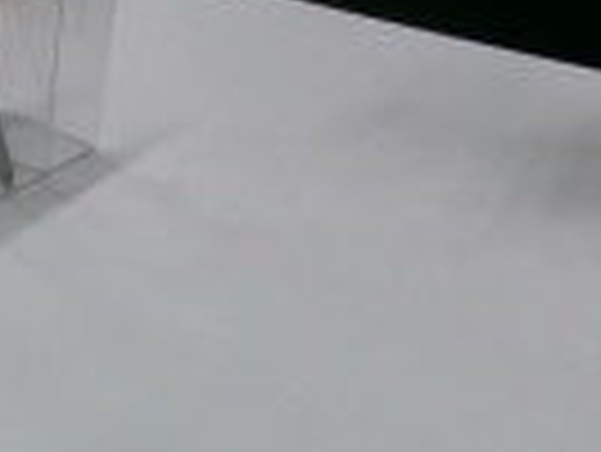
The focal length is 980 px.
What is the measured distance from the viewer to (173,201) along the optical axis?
0.401 meters

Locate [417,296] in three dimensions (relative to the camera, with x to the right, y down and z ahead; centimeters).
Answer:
(3.9, 2.5, 37.4)

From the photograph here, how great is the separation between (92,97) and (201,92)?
0.117 meters

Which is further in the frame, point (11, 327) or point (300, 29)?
point (300, 29)

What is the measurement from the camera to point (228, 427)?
0.284 metres

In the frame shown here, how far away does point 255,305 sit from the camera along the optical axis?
34.4cm

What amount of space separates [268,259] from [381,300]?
1.67 inches

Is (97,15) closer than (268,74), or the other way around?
(97,15)

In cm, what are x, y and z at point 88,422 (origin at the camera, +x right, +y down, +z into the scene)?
(-5.9, 5.5, 27.0)

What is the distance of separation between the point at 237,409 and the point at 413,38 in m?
0.423

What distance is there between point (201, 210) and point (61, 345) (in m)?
0.114

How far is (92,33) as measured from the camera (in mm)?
385

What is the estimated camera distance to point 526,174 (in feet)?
1.633

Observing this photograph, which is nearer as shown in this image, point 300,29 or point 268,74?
point 268,74

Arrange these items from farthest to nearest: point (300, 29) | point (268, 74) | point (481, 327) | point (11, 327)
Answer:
point (300, 29) → point (268, 74) → point (481, 327) → point (11, 327)

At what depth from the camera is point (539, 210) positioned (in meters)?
0.462

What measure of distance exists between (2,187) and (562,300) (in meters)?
0.212

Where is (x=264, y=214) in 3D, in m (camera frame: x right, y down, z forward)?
(-0.016, -0.005, 0.407)

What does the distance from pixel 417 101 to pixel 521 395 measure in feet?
0.847

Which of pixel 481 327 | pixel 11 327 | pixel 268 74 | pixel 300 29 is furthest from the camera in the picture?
pixel 300 29

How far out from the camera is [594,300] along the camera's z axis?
0.400 metres

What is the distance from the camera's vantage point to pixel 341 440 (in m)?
0.292

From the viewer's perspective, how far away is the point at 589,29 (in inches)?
44.50
